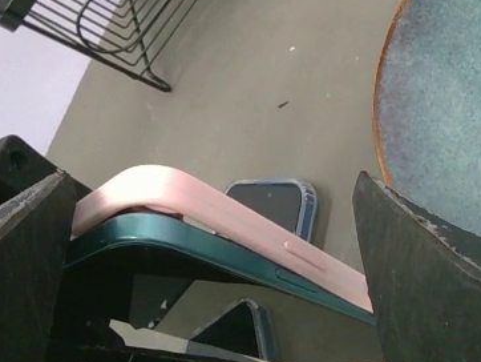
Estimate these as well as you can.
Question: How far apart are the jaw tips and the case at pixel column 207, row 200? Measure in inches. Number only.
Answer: 0.4

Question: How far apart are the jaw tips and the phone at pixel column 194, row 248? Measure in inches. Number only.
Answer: 0.8

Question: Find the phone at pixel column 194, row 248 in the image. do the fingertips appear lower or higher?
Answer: higher

